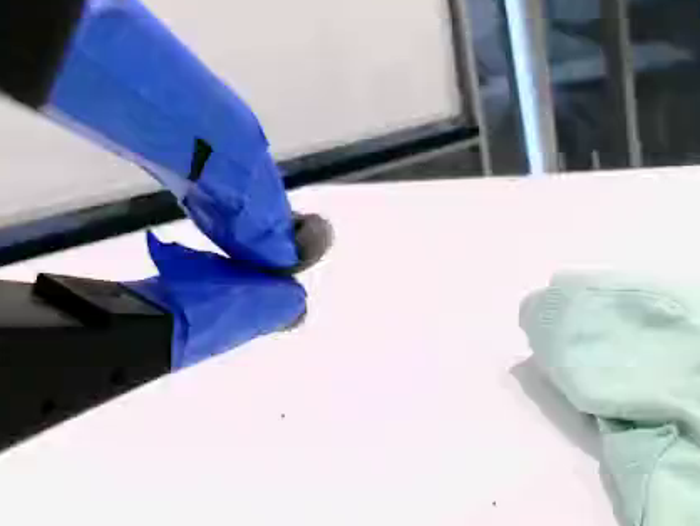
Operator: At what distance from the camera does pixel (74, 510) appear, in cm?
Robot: 22.4 centimeters
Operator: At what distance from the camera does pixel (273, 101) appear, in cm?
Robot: 104.6 centimeters
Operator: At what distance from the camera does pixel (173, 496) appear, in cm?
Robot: 21.7 centimeters
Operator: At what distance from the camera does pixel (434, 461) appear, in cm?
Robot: 20.3 centimeters
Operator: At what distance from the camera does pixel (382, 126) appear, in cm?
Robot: 116.1 centimeters
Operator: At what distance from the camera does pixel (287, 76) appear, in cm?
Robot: 105.5 centimeters
